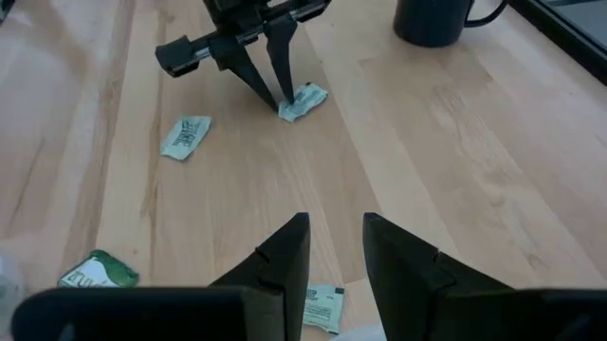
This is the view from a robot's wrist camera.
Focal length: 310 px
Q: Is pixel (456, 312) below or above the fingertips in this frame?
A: below
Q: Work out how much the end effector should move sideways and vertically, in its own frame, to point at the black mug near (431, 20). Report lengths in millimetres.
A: 137 millimetres right, then 98 millimetres up
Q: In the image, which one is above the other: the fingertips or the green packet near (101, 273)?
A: the fingertips
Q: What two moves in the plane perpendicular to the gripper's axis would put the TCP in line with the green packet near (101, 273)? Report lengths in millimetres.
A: 162 millimetres left, then 93 millimetres down
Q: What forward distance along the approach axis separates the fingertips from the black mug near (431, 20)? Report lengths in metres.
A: 0.305 metres
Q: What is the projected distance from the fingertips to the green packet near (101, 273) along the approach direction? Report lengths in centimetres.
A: 8.7 centimetres
